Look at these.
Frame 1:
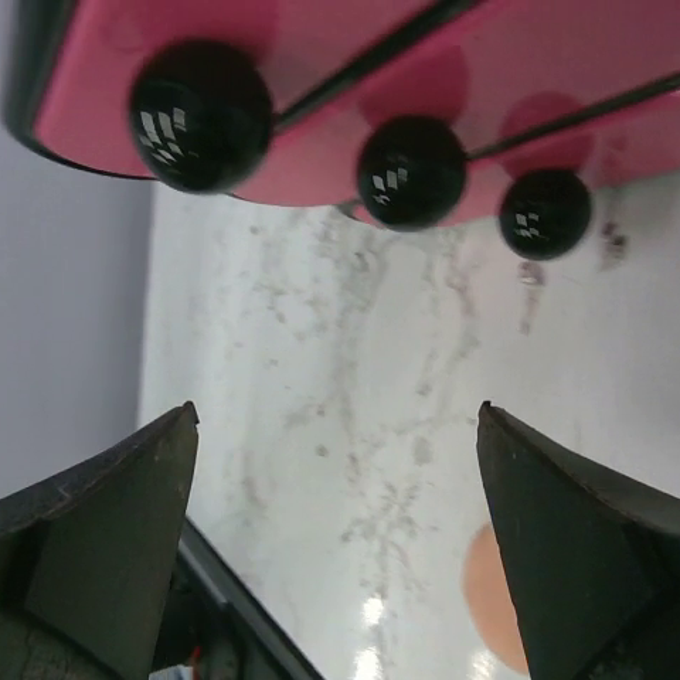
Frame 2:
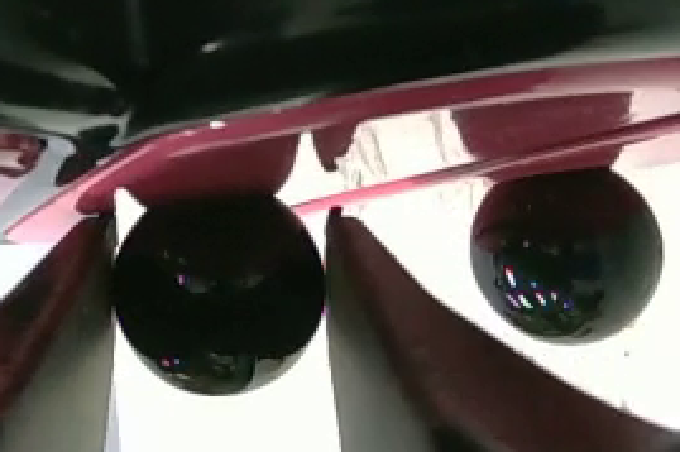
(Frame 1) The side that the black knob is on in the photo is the left.
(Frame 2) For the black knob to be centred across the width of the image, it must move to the left.
